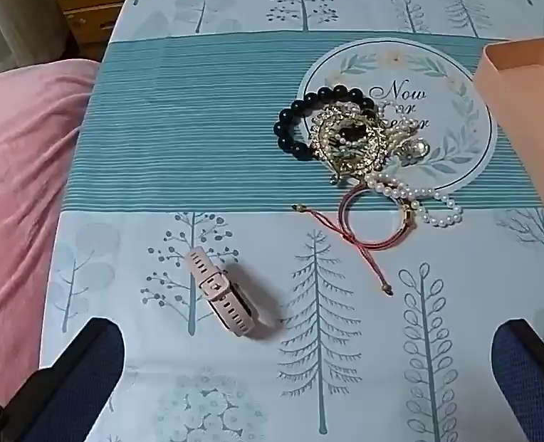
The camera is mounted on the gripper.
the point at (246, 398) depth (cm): 31.3
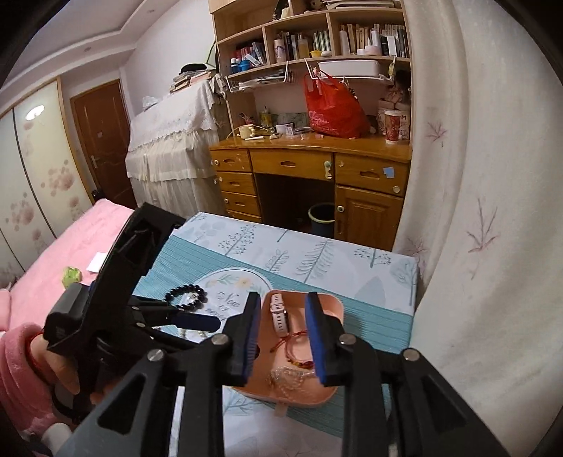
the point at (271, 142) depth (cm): 106.8
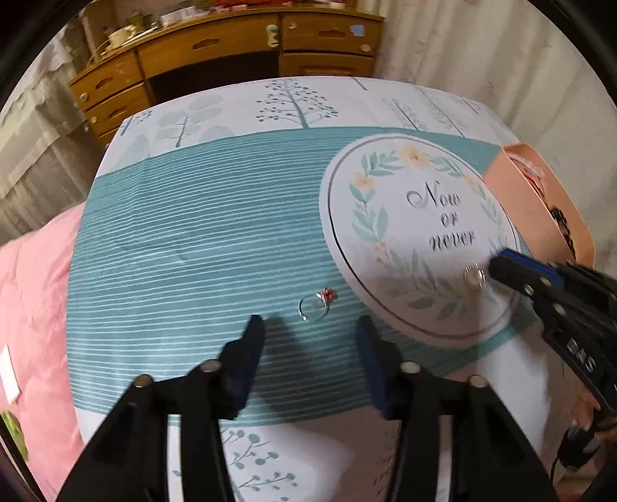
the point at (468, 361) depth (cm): 12.6
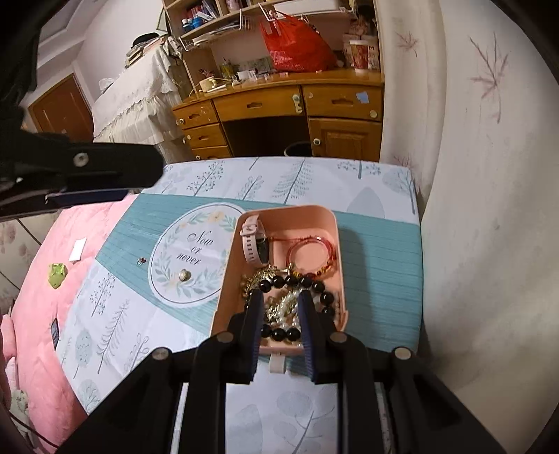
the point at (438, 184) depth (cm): 19.6
